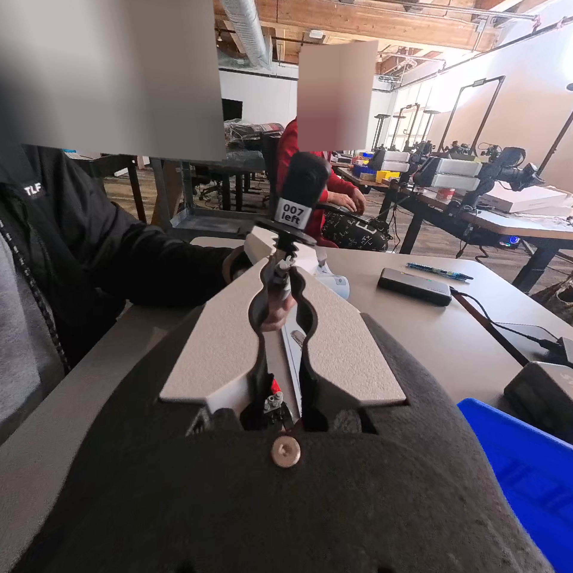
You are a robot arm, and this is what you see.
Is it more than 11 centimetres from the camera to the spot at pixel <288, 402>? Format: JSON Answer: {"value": true}
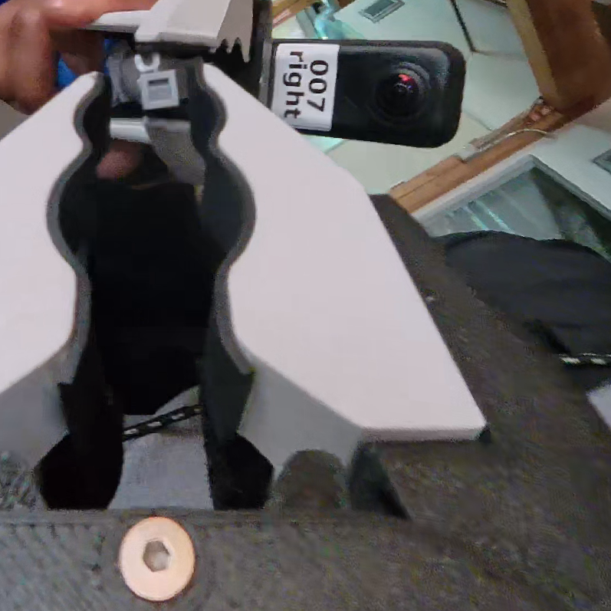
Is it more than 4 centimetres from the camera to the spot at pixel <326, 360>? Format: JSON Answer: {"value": true}
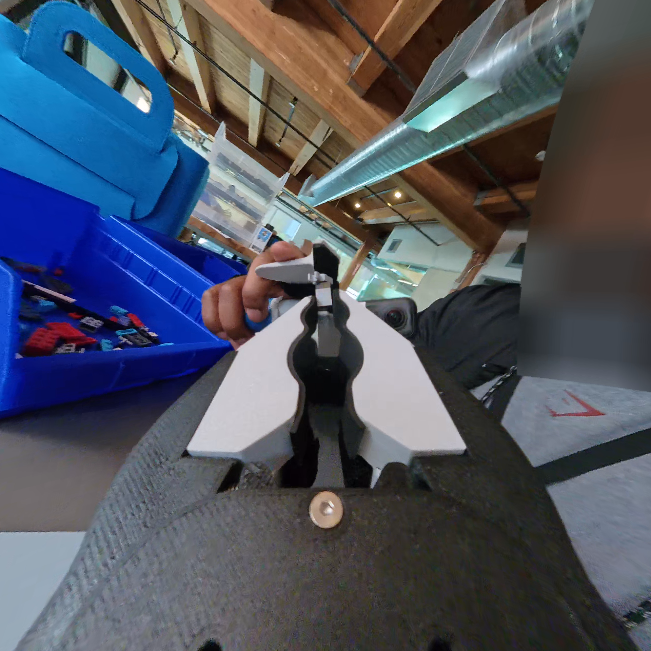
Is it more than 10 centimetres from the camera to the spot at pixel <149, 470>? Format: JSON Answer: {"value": false}
